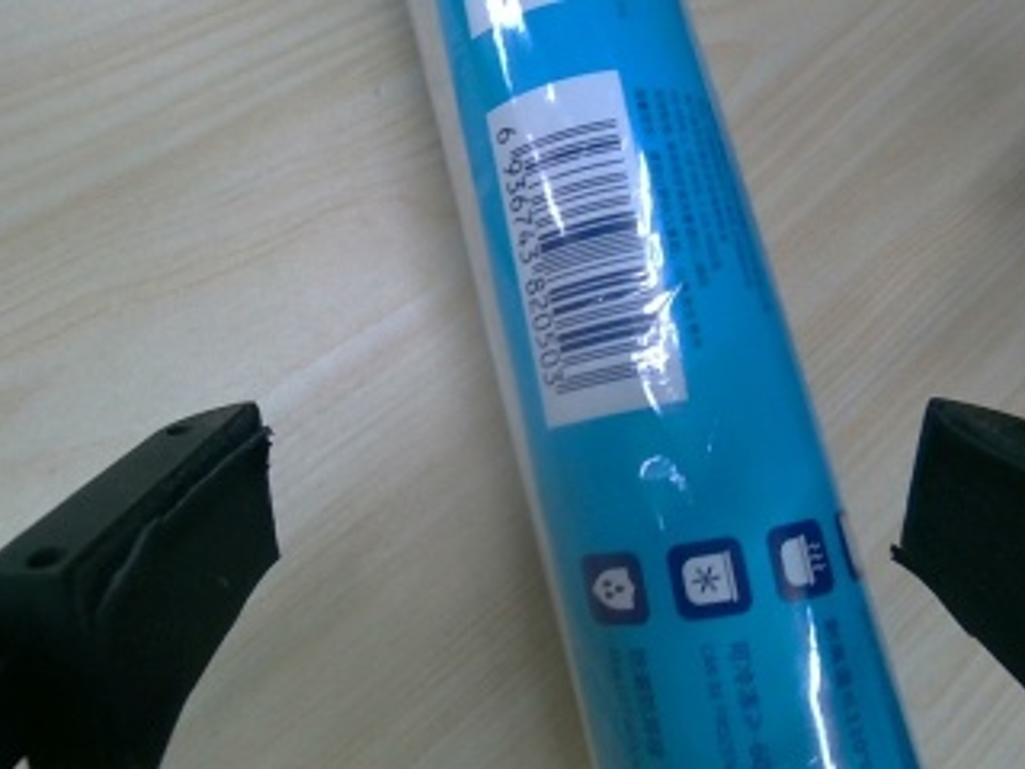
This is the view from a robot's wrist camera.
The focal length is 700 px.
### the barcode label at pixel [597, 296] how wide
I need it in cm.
2.5 centimeters

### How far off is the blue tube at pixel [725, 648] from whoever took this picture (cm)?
10.9 centimeters

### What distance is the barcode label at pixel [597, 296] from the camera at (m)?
0.119 meters

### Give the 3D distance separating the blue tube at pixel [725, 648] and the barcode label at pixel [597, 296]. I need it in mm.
61 millimeters

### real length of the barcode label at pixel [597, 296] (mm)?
60 millimeters

